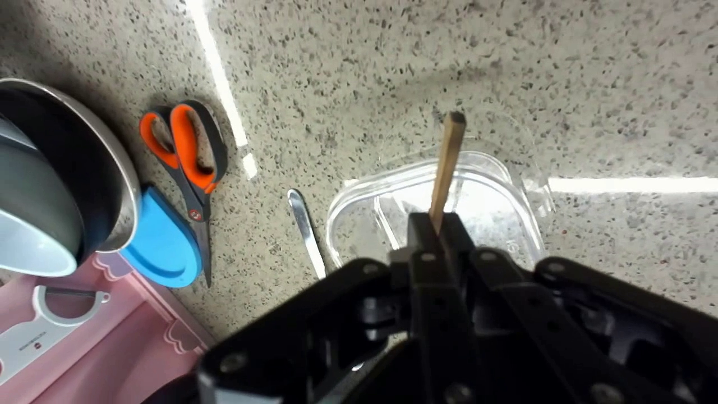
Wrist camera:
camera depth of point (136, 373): 43.9 cm
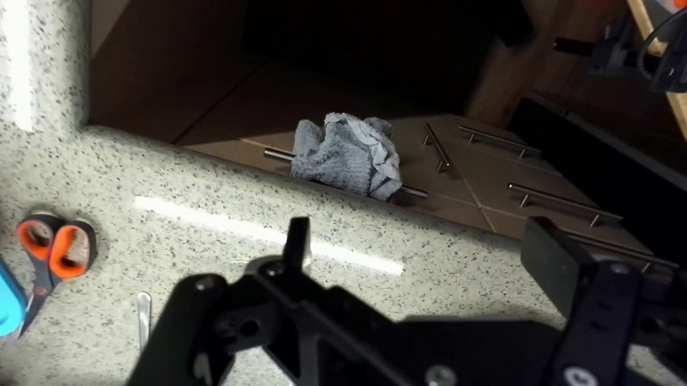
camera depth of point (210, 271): 43.2 cm
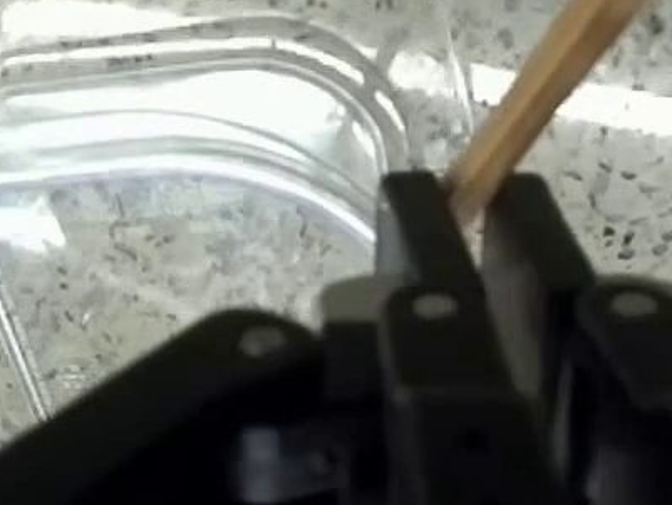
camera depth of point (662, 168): 25.1 cm
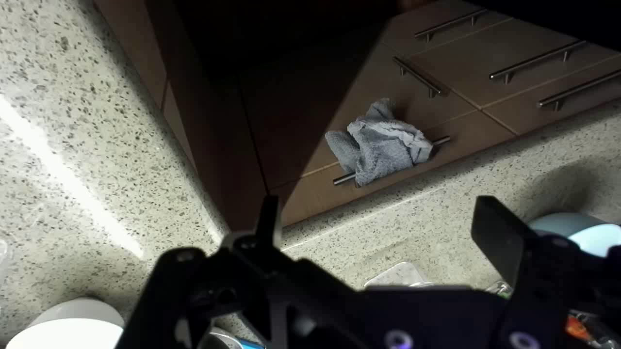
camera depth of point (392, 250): 56.9 cm
